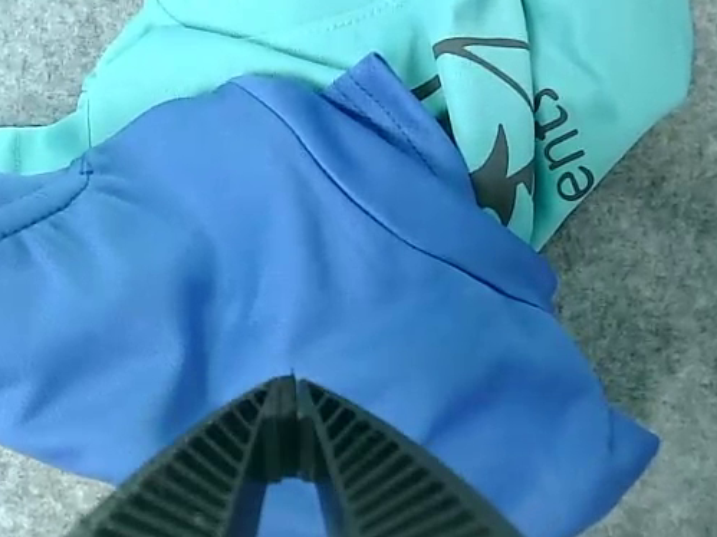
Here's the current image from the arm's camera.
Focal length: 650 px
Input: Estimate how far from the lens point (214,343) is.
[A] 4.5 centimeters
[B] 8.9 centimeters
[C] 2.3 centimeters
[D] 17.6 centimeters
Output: [D] 17.6 centimeters
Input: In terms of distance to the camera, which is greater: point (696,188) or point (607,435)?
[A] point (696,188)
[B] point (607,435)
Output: [A] point (696,188)
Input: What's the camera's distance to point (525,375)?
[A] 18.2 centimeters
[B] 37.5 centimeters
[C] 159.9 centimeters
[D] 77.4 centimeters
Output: [A] 18.2 centimeters
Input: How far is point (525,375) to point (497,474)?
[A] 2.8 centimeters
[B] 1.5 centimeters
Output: [A] 2.8 centimeters
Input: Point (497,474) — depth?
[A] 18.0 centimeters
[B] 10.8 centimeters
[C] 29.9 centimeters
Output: [A] 18.0 centimeters
